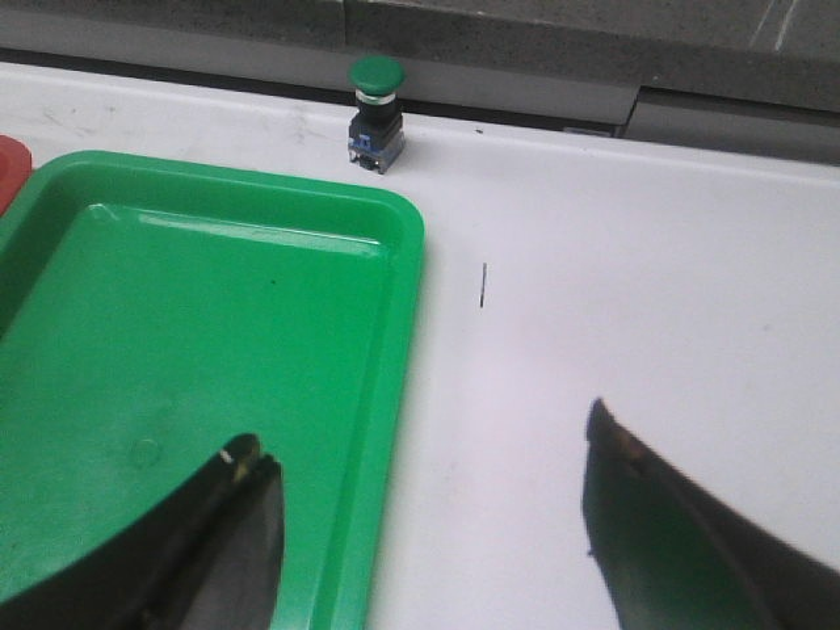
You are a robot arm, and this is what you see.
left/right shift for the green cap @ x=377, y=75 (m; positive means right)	-0.032
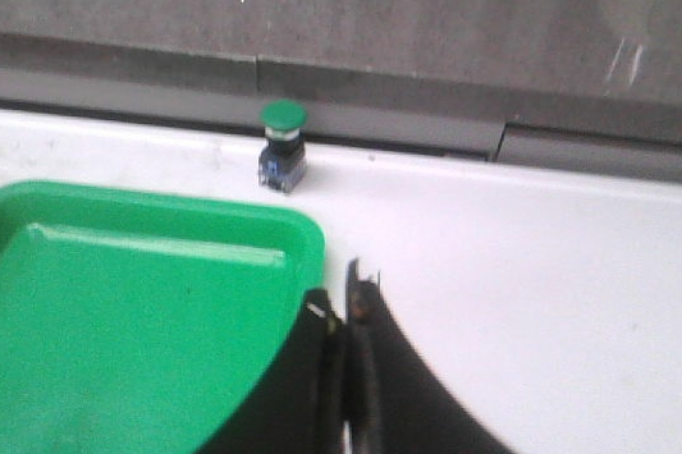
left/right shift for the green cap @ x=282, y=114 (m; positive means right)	-0.046
